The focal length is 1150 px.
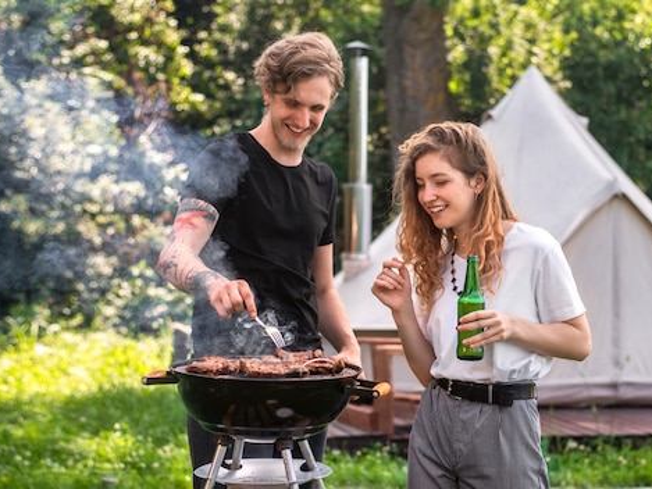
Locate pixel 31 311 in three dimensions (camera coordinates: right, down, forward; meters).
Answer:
(-2.71, 0.62, 10.61)

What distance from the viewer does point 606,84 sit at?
11.6 meters

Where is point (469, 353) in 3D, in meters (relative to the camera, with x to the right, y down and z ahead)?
(0.35, 0.27, 2.83)

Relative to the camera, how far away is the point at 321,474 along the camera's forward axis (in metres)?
2.76

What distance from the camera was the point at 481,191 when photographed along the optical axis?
9.76ft

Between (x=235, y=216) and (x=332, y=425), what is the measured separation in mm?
3973

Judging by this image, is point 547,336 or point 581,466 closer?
point 547,336

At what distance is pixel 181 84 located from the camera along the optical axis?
14078 millimetres

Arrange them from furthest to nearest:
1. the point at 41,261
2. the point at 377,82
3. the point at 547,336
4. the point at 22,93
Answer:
the point at 377,82, the point at 41,261, the point at 22,93, the point at 547,336

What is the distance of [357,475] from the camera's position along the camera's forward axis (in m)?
5.63

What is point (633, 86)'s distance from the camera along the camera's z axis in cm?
1168

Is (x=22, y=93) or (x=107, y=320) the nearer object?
(x=22, y=93)

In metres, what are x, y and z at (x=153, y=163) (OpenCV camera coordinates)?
(-1.52, -0.72, 10.15)

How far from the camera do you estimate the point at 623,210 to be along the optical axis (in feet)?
24.5

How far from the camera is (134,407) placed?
695 cm

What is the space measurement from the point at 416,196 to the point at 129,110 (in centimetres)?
902

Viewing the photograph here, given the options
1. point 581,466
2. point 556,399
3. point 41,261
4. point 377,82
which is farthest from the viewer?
point 377,82

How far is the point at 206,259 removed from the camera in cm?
295

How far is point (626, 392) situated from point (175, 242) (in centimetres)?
517

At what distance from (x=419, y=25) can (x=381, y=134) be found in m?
2.32

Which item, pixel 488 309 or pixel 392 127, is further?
pixel 392 127

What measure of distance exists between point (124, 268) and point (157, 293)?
1.28 feet

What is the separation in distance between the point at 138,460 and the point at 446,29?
8.90m
